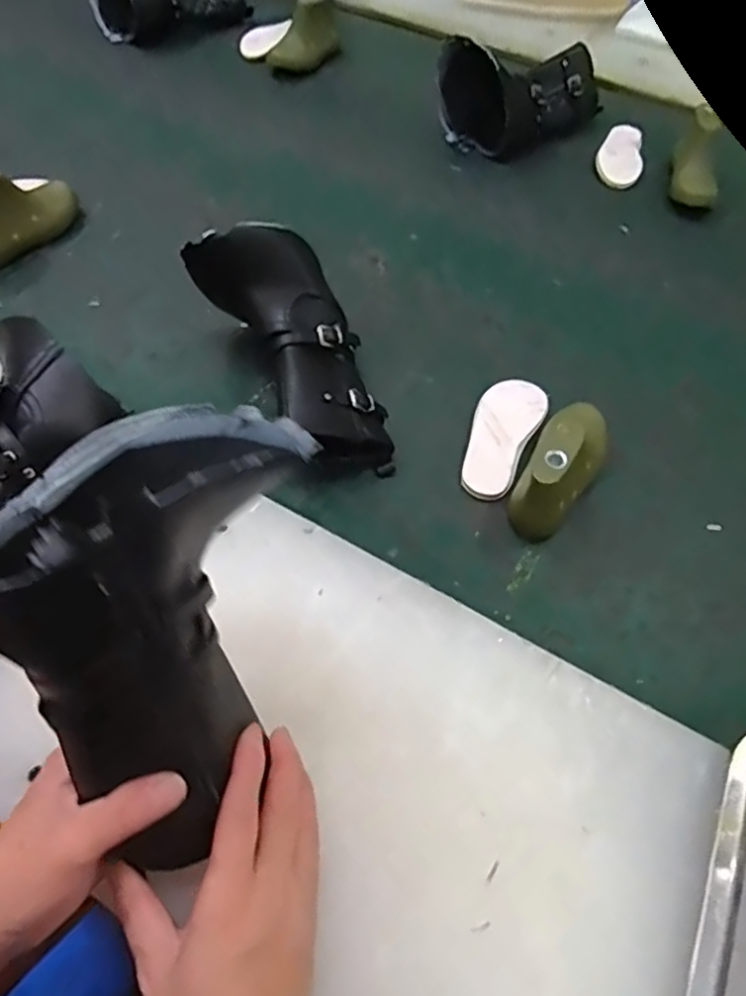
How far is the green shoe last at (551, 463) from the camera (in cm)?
51.5
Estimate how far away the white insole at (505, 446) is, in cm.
56.7
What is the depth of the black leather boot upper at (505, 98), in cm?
84.1
